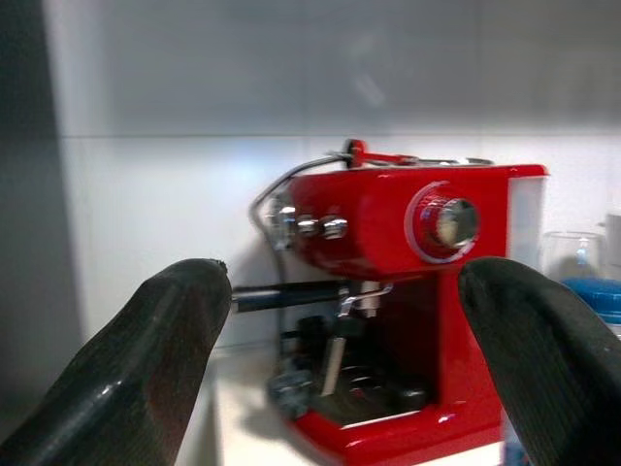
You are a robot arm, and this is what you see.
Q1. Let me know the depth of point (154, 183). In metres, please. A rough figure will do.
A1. about 0.49 m

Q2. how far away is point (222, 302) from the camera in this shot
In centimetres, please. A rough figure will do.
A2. about 10 cm

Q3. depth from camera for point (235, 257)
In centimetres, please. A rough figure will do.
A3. about 52 cm

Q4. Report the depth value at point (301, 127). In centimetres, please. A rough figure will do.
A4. about 54 cm

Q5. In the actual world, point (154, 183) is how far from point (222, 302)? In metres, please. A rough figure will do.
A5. about 0.44 m

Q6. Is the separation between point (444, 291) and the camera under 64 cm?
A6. yes

